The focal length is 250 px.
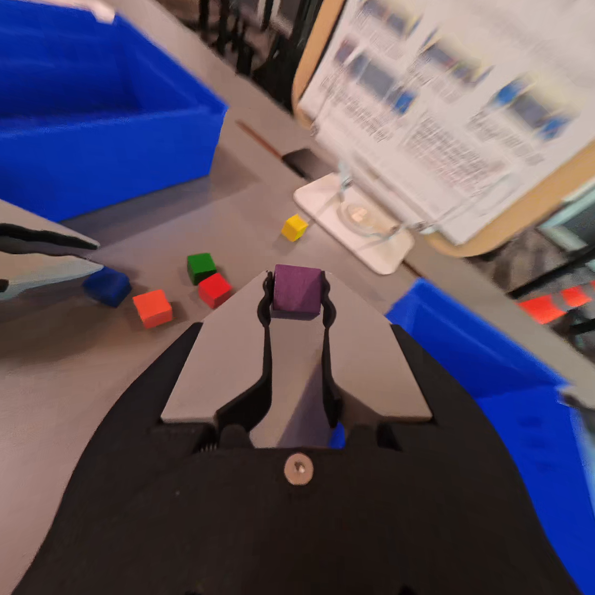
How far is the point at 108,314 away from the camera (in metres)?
0.242

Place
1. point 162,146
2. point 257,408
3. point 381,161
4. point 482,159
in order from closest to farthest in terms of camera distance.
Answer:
point 257,408 < point 482,159 < point 162,146 < point 381,161

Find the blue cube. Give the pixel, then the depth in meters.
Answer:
[107, 286], 0.230 meters

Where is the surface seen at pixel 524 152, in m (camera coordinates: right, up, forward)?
(0.222, 0.142, 0.244)

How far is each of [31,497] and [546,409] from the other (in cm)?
47.3

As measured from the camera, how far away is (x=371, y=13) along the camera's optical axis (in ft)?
0.878

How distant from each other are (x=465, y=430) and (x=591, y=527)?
293mm

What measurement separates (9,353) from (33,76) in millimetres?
351

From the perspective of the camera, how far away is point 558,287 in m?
2.617

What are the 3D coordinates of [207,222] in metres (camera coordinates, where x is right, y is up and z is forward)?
(-0.124, 0.103, 0.344)

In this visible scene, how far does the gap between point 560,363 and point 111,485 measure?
713mm

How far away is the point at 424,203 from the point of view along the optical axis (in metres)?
0.304

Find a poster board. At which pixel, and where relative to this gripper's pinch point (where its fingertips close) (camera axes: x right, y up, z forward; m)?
(451, 112), offset (0.162, 0.180, 0.110)

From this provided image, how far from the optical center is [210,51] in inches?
24.53

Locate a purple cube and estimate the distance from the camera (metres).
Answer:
[297,288], 0.132 metres

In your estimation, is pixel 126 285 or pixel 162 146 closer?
pixel 126 285

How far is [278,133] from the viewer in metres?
0.540

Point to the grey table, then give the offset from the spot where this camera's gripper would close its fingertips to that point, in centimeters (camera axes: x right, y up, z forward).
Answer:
[80,370], offset (-18.4, -7.6, 5.9)

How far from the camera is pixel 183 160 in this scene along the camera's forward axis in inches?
12.94

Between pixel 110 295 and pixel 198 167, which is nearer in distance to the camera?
pixel 110 295

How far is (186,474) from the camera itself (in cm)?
4.9
